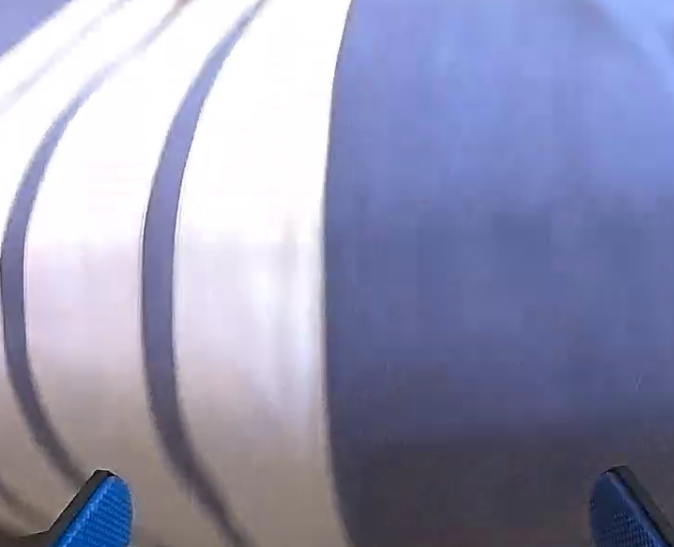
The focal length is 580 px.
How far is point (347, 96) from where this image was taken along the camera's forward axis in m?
0.187

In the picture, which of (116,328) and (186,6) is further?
(186,6)

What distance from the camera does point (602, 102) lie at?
0.595 feet

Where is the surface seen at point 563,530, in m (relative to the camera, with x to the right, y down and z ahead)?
(0.075, 0.084, 0.166)

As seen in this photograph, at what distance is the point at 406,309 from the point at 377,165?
4.4cm

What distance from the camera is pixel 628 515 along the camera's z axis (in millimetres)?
87

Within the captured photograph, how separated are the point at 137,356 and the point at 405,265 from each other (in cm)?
8.0

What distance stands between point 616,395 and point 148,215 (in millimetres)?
142

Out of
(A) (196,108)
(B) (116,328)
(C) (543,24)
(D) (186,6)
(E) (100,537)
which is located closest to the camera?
(E) (100,537)

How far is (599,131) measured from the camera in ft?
0.560

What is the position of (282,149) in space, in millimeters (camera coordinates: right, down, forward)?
(-17, -38, 172)

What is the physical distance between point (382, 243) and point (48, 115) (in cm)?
14.9

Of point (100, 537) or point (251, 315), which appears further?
point (251, 315)

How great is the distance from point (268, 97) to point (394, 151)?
0.051 metres

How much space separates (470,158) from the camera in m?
0.166

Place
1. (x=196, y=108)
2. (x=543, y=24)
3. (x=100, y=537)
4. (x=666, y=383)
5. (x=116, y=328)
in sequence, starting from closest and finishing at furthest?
(x=100, y=537)
(x=666, y=383)
(x=116, y=328)
(x=196, y=108)
(x=543, y=24)

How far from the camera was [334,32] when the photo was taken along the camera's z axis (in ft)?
0.757

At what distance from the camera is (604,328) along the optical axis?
0.144m

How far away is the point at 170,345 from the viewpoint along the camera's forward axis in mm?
158

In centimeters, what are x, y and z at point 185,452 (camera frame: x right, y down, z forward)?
(-4.7, 5.4, 16.6)

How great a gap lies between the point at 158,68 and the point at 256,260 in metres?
0.119

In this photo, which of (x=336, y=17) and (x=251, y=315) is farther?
(x=336, y=17)

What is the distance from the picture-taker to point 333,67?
7.98 inches
